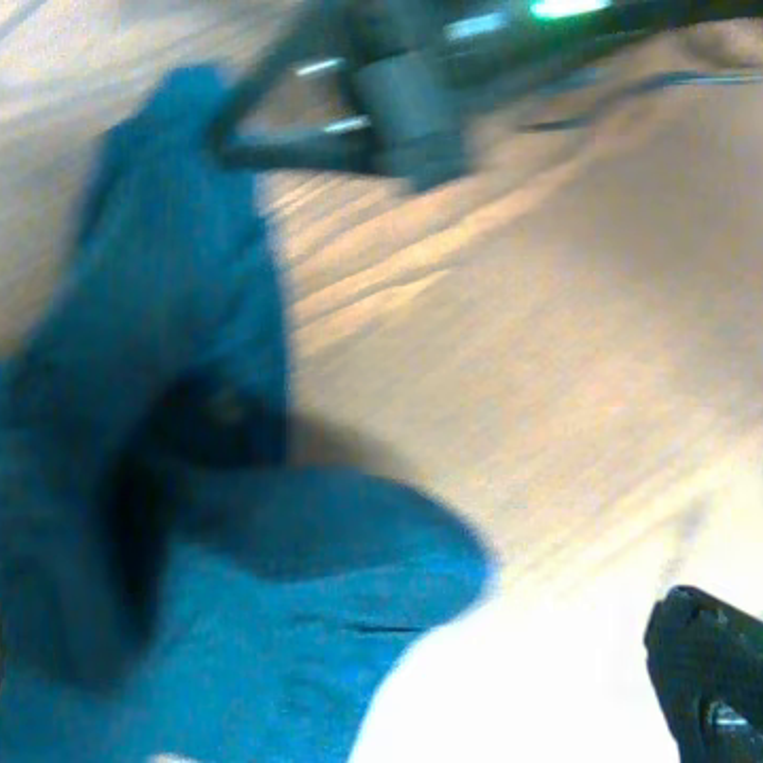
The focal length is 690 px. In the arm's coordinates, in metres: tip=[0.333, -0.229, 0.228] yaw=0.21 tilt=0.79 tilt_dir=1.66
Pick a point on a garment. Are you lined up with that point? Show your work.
Garment: pixel (223, 581)
Where the gripper would land, going straight down: (262, 619)
Offset right in the image ≈ -0.019 m
Offset up in the image ≈ 0.016 m
Image right, in the arm's axes = (cos(yaw), sin(yaw)) = (cos(0.21), sin(0.21)) = (0.978, 0.208)
Image up, in the arm's axes = (-sin(yaw), cos(yaw)) = (-0.208, 0.978)
Move = offset right × image right + offset up × image up = -0.019 × (0.978, 0.208) + 0.016 × (-0.208, 0.978) = (-0.022, 0.012) m
Target = tip + move = (0.333, -0.229) + (-0.022, 0.012) = (0.311, -0.217) m
Distance to move = √((-0.022)² + 0.012²) = 0.025 m
Lined up (within 0.02 m)? 0.025 ≥ 0.02, so no
